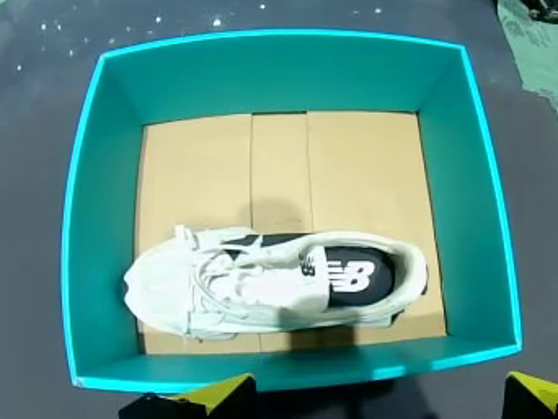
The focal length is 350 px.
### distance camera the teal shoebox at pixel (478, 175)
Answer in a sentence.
Looking through the camera, the teal shoebox at pixel (478, 175) is about 274 millimetres away.

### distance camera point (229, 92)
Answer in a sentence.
Looking through the camera, point (229, 92) is about 376 millimetres away.

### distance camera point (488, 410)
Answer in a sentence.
Looking through the camera, point (488, 410) is about 312 millimetres away.

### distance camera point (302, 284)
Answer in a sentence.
Looking through the camera, point (302, 284) is about 277 millimetres away.

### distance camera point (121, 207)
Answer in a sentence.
Looking through the camera, point (121, 207) is about 358 millimetres away.

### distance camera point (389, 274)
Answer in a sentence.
Looking through the camera, point (389, 274) is about 313 millimetres away.

